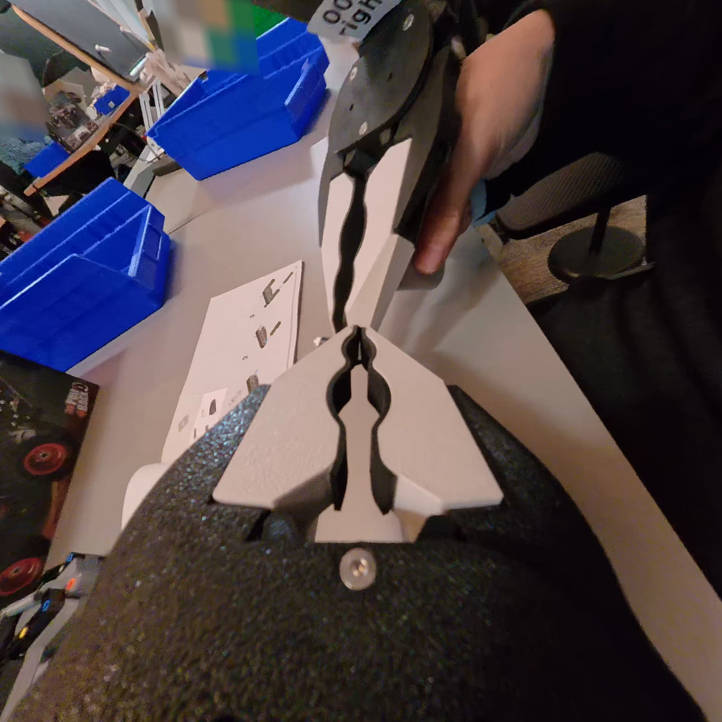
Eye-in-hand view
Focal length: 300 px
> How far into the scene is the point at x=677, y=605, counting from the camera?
4.4 inches
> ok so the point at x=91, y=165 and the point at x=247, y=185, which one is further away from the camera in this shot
the point at x=91, y=165
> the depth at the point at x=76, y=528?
10.5 inches
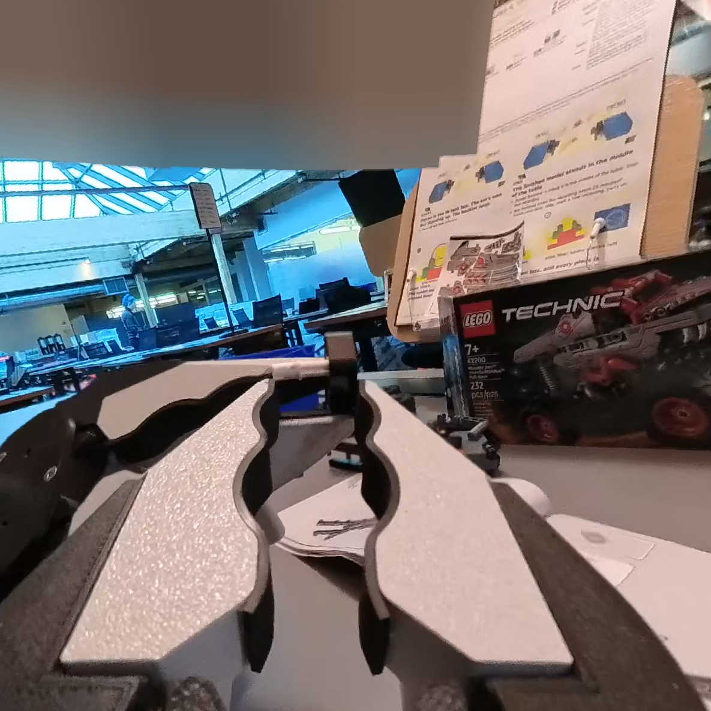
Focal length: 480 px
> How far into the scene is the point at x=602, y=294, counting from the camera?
15.3 inches
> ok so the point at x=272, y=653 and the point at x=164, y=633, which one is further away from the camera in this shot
the point at x=272, y=653
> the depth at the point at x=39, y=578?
2.6 inches
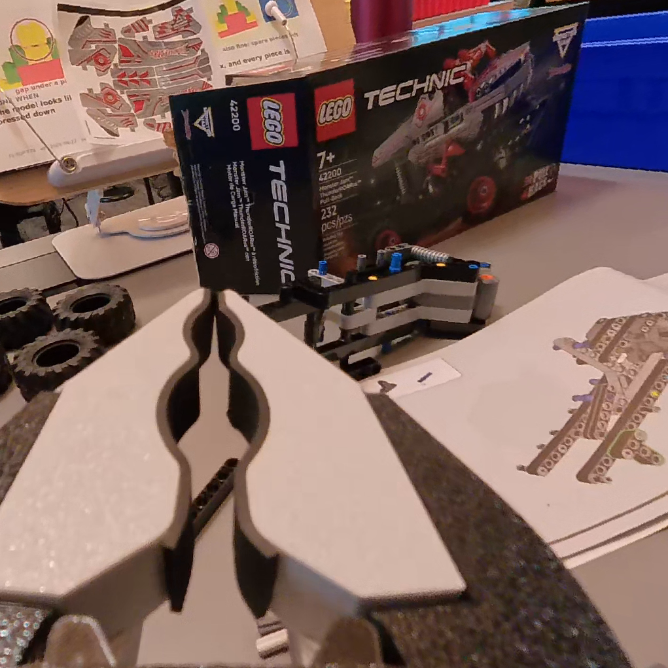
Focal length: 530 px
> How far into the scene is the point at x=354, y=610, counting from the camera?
2.5 inches
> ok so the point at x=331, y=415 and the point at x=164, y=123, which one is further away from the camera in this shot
the point at x=164, y=123
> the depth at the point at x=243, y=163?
13.3 inches
